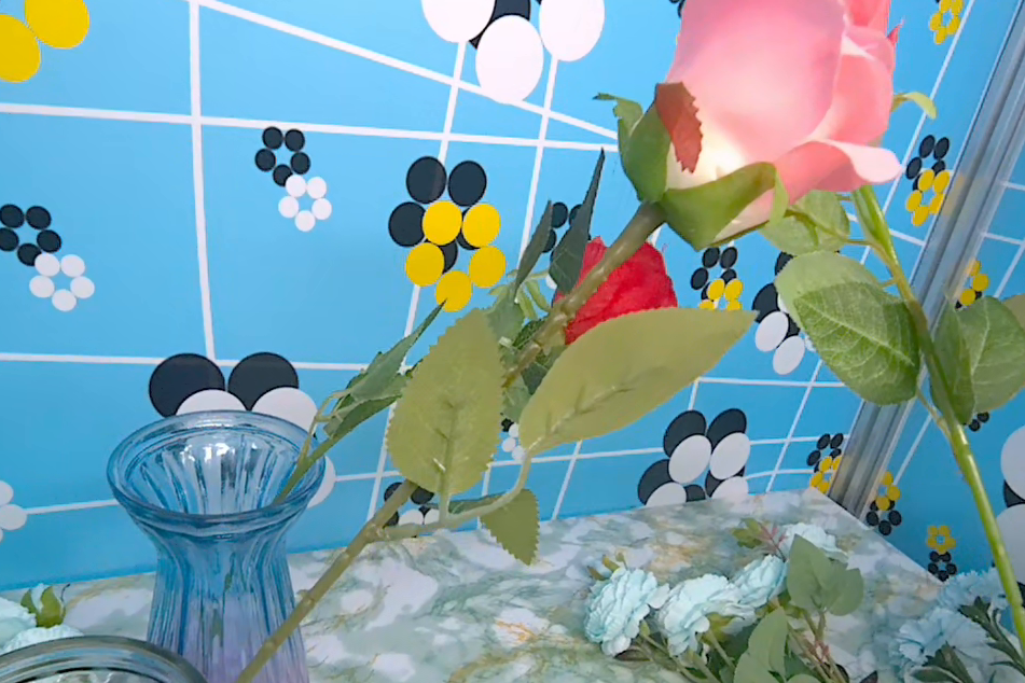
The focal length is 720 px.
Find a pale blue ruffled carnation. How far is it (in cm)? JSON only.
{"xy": [629, 590], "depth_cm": 59.8}
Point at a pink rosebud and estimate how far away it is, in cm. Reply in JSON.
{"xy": [780, 65], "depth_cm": 15.8}
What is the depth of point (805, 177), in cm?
17.1
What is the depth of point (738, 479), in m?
0.849
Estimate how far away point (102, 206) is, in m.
0.480
